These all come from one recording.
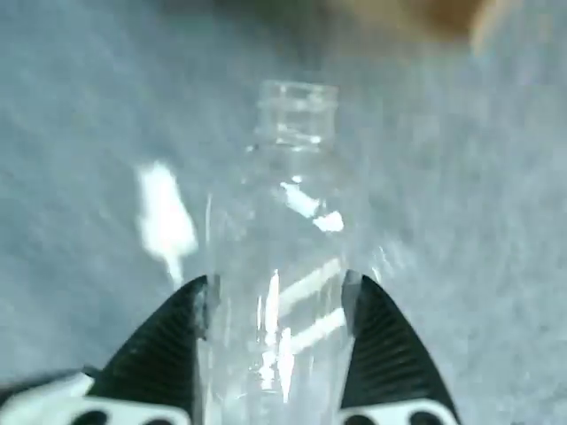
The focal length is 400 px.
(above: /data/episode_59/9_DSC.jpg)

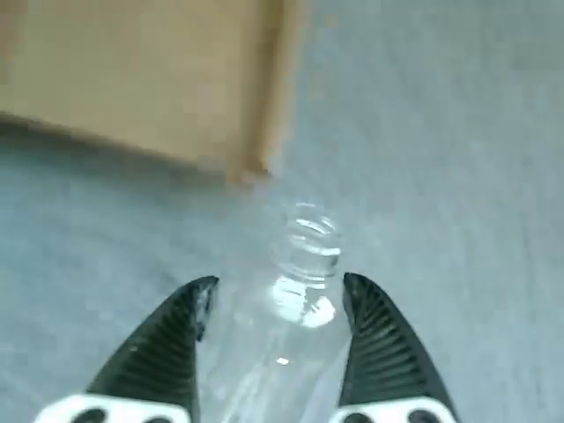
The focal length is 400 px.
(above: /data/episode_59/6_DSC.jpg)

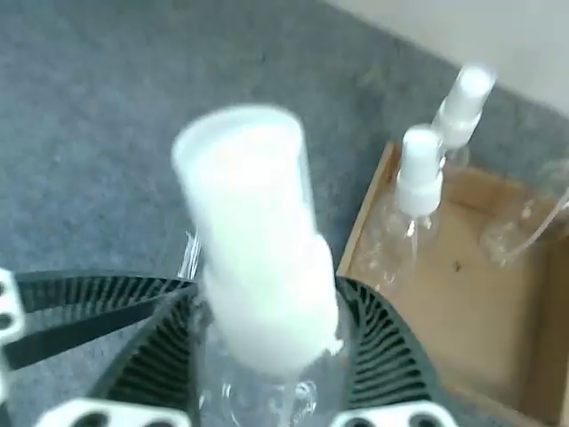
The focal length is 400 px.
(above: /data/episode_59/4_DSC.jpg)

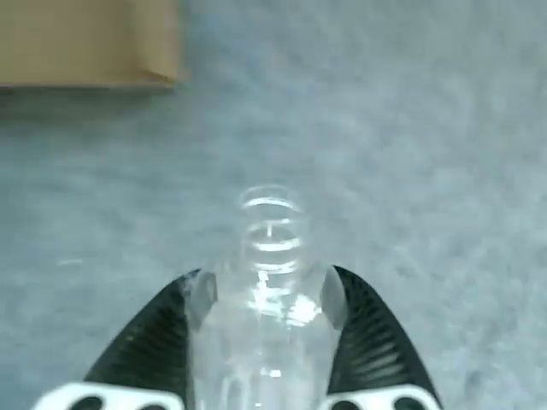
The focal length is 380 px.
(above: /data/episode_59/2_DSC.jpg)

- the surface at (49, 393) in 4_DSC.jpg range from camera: 11 inches
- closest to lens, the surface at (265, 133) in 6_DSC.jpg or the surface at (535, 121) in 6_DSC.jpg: the surface at (265, 133) in 6_DSC.jpg
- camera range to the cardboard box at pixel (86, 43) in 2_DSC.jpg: 7 inches
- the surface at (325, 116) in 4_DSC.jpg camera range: 15 inches
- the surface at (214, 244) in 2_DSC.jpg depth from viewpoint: 8 inches
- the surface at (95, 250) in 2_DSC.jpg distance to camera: 8 inches
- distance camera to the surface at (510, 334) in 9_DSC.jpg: 9 inches
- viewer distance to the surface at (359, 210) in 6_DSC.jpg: 10 inches
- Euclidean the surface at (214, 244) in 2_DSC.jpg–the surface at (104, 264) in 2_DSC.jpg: 2 inches
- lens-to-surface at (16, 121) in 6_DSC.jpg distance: 8 inches
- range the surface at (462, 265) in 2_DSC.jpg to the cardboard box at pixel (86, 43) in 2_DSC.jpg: 9 inches
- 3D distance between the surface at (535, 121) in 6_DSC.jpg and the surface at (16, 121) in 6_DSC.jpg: 14 inches
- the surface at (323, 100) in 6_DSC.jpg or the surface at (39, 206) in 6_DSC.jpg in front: the surface at (39, 206) in 6_DSC.jpg
